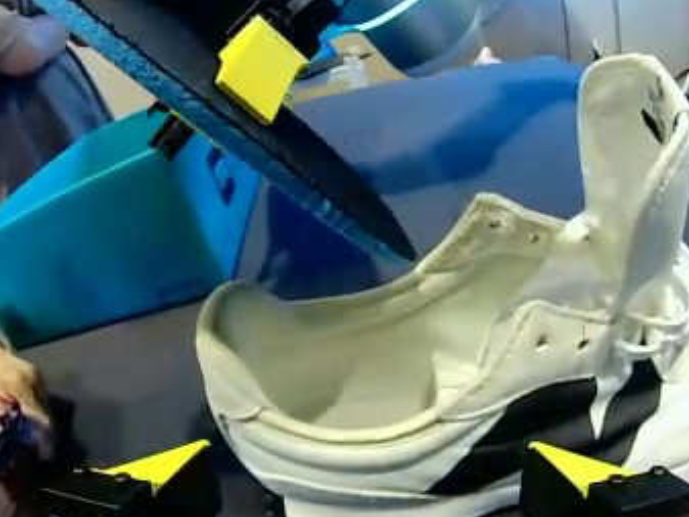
how far the spot at (248,139) from the spot at (54,372)
(in cm) Answer in JSON. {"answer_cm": 38.9}
What depth would a depth sensor at the camera report for the spot at (248,139)? (in cm) Answer in JSON. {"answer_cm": 8.7}
checking depth order, the spot at (21,278) or the spot at (510,415) nearer the camera? Answer in JSON. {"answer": "spot at (510,415)"}
What's the as-the-crow-flies distance from the spot at (225,336) to the spot at (317,370)? (in cm) Answer in JSON. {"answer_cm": 4.3}
